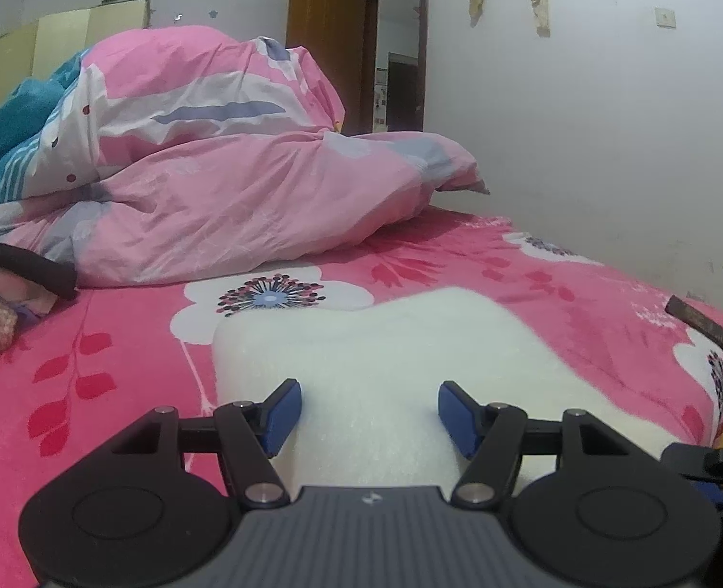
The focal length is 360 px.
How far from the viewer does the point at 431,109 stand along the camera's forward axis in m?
1.95

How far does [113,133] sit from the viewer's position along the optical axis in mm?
489

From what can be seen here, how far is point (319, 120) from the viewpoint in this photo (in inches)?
29.05

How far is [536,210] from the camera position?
1.48 m

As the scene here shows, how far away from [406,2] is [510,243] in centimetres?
257.3

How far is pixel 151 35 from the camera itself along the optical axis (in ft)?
1.64

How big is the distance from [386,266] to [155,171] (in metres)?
0.45

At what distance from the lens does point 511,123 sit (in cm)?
147.3

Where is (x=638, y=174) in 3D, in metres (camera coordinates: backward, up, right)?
(-0.990, 0.464, 1.042)

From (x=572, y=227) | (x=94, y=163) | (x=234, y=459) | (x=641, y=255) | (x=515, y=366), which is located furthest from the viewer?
(x=572, y=227)

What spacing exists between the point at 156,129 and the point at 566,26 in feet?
5.30

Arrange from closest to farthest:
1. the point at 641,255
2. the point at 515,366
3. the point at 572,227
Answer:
1. the point at 515,366
2. the point at 641,255
3. the point at 572,227

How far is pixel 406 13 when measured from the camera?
86.49 inches

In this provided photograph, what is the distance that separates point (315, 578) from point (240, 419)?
0.189 ft

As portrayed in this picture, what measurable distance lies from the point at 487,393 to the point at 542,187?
1548mm

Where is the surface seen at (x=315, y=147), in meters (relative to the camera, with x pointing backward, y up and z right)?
(-0.598, 0.261, -0.084)

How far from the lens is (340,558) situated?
1.72 inches

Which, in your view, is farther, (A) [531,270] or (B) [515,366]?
(A) [531,270]

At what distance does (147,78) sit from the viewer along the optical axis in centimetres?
49.8

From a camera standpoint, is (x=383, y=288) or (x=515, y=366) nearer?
(x=515, y=366)

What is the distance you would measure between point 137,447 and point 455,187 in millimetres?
795

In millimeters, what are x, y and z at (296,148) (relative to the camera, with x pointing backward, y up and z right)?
(-588, 258, -116)

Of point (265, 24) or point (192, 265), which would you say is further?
point (265, 24)
